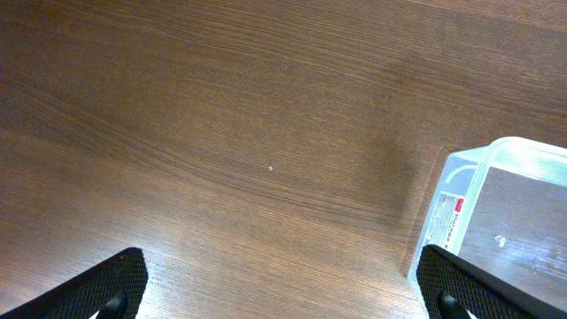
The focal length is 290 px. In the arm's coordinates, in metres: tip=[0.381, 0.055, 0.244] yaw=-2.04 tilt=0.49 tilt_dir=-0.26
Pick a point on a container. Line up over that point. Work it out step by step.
Container: pixel (497, 217)
Spot straight below the gripper: (306, 192)
Gap right in the image ≈ 0.217 m
Gap up in the image ≈ -0.024 m
Image right, in the arm's axes = (cos(yaw), sin(yaw)) = (cos(-2.04), sin(-2.04)) = (-0.452, -0.892)
Image up, in the arm's axes = (-sin(yaw), cos(yaw)) = (0.892, -0.452)
Move = gap right × image right + gap up × image up = 0.217 × (-0.452, -0.892) + (-0.024) × (0.892, -0.452) = (-0.119, -0.183) m
New position = tip + move = (0.381, 0.055) + (-0.119, -0.183) = (0.262, -0.128) m
Distance to move = √((-0.119)² + (-0.183)²) = 0.218 m
Lined up before moving (within 0.02 m)? 0.218 ≥ 0.02, so no
